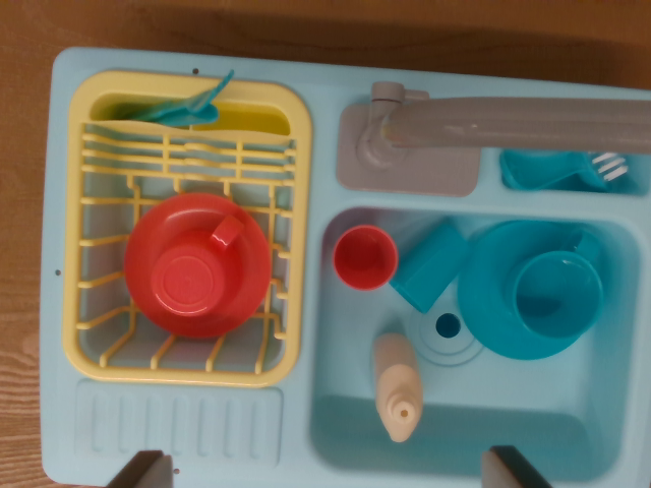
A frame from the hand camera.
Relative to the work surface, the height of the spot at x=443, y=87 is 9.6 centimetres.
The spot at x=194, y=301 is 8.8 centimetres above the work surface.
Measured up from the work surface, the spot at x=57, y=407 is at 9.8 centimetres.
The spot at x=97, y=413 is 9.8 centimetres above the work surface.
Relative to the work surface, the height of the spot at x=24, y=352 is 0.0 centimetres.
